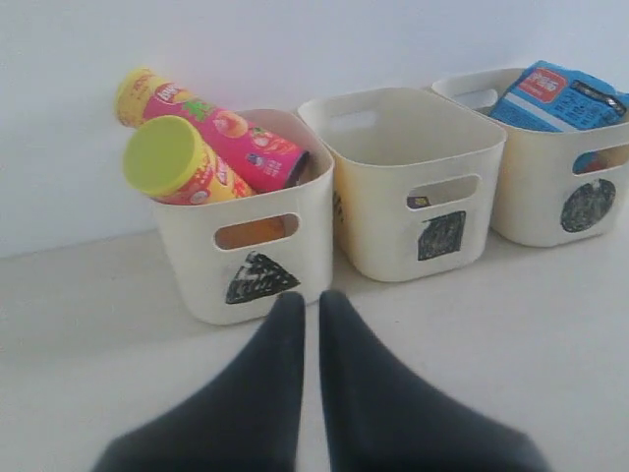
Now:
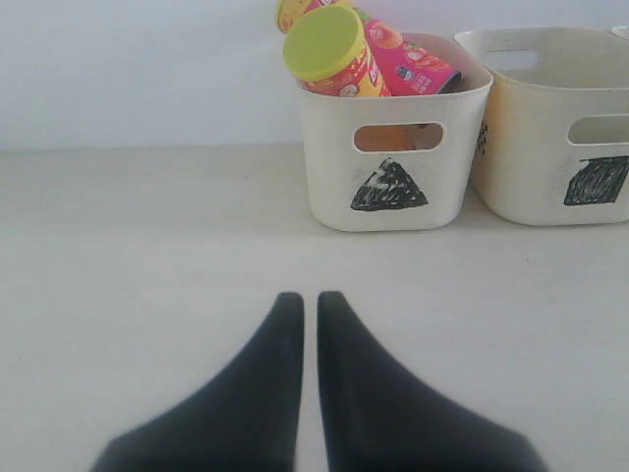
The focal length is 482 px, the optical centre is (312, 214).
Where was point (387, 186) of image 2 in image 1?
[257, 276]
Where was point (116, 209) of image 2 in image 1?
out of view
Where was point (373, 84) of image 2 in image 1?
[224, 183]
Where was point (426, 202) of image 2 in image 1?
[297, 282]
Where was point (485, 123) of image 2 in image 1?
[337, 195]
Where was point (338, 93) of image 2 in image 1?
[189, 201]
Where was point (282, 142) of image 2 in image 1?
[150, 228]
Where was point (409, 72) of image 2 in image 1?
[259, 158]
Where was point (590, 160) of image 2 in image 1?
[430, 220]
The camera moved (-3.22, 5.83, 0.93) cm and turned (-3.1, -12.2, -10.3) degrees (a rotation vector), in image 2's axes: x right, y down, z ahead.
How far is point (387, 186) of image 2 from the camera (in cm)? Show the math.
Same point in image 1: (257, 276)
Lens distortion: small
Without the rotation = (257, 276) rotated by (3.1, 12.2, 10.3) degrees = (352, 248)
Disparity in y = 248 - 186 = 62 px
Pixels from centre = 248 - 214 = 34 px
Depth = (focal length * move down - pixels from centre * move ahead) / disparity = (482 * 5.83 - 34 * 0.93) / 62 = (2810.06 - 31.62) / 62 = 2778.44 / 62 = 44.8 cm
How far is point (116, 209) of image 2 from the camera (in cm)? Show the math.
Same point in image 1: out of view, so can't triangulate
Estimated depth: about 55.2 cm
